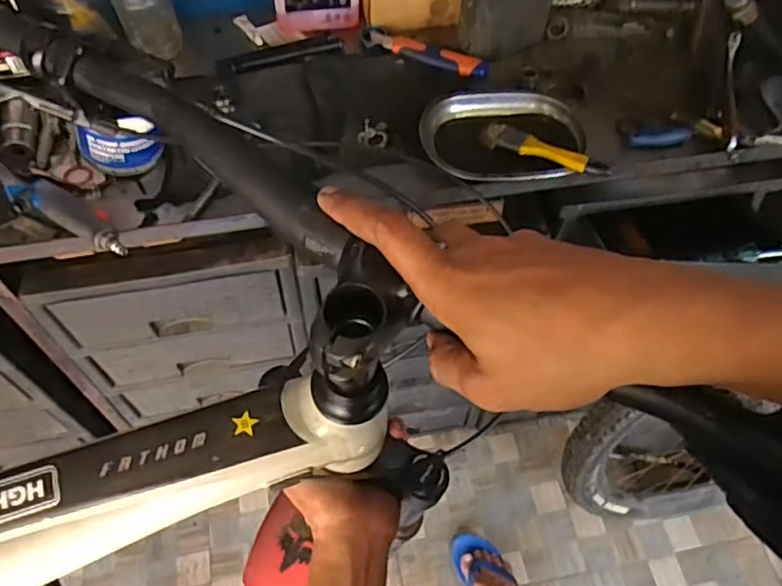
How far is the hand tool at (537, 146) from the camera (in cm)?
79.0
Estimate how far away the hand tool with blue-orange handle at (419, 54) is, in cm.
90.4
